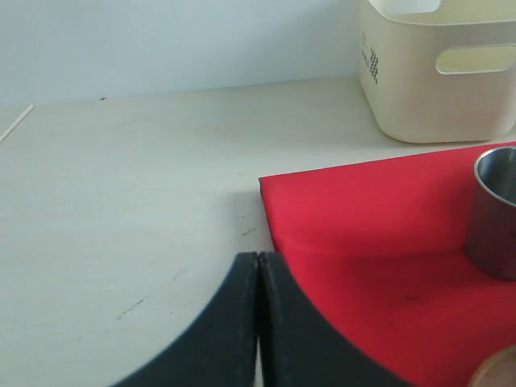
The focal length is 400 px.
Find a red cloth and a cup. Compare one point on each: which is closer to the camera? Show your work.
Red cloth: pixel (368, 234), depth ≈ 34.9 cm
Cup: pixel (489, 246), depth ≈ 29.8 cm
Comparison: 29.8 < 34.9
Closer to the camera: cup
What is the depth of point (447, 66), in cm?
58.6
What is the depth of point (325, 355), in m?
0.067
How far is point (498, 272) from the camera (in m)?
0.305
